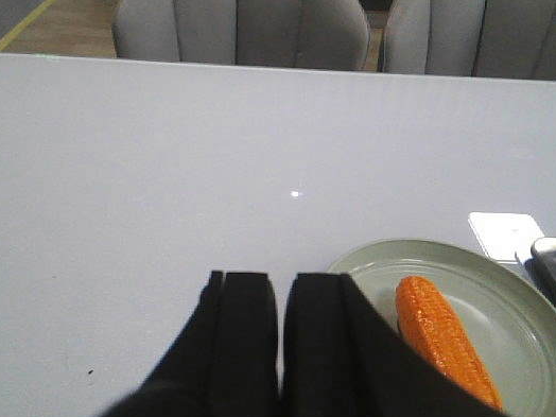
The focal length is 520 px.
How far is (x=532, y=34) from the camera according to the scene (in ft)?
3.613

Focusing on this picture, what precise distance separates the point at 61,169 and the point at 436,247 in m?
0.402

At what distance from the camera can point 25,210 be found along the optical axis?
1.687ft

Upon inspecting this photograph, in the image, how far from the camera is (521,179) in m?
0.625

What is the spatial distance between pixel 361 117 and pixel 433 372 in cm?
67.1

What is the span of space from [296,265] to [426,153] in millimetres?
276

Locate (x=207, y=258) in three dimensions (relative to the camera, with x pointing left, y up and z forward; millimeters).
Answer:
(65, -46, 481)

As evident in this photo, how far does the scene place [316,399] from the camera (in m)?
0.078

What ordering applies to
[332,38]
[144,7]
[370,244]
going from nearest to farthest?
[370,244] < [144,7] < [332,38]

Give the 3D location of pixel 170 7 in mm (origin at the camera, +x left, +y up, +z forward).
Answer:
(209, 390, 1004)

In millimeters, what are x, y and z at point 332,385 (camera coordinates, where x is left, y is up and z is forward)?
(-8, -27, 81)

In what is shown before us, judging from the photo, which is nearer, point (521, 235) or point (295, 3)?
point (521, 235)

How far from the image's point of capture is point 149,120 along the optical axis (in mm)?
671

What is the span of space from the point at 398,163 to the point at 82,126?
393 millimetres

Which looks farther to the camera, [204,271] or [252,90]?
[252,90]

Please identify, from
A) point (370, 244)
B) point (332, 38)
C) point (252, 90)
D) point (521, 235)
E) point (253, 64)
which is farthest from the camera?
point (253, 64)

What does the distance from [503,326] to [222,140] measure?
0.379m

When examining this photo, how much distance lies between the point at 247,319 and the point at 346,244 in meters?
0.422

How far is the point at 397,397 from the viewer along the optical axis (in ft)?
0.230

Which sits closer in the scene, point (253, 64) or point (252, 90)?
point (252, 90)

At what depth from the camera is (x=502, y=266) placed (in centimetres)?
45.4

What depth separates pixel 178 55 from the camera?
41.52 inches

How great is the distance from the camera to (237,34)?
109.5 cm
